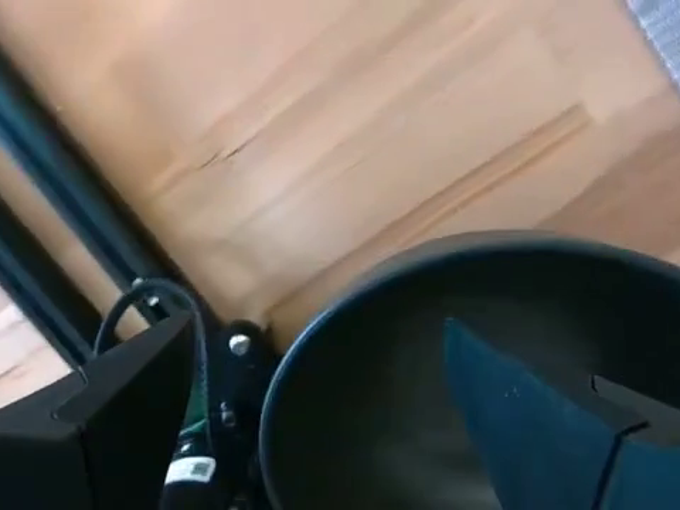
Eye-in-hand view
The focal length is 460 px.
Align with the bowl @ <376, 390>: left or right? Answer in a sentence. I'm going with right.
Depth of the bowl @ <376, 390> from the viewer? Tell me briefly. Somewhere near 192 millimetres.
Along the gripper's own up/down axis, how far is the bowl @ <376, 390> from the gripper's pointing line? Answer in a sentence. Nudge it 62 millimetres down.
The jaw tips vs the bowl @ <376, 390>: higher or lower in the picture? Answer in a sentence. The jaw tips are higher in the picture.
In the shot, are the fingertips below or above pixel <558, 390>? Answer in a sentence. The fingertips appear above pixel <558, 390> in the shot.
